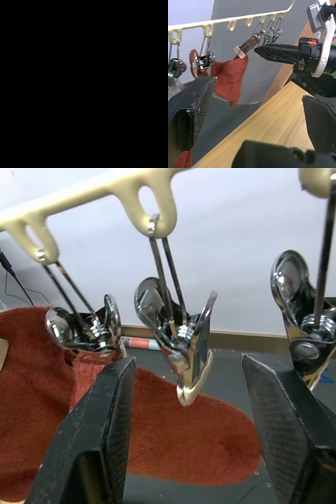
- Out of the point at (116, 369) and the point at (22, 379), which one is the farther away?
- the point at (22, 379)
- Hey, which is nearer the camera, the point at (293, 411) or the point at (250, 369)?
- the point at (293, 411)
- Where along the depth axis is the point at (32, 409), counting from the camera?
- 0.166 metres
- At what distance from the camera does the point at (108, 396) appear?
- 0.072 metres
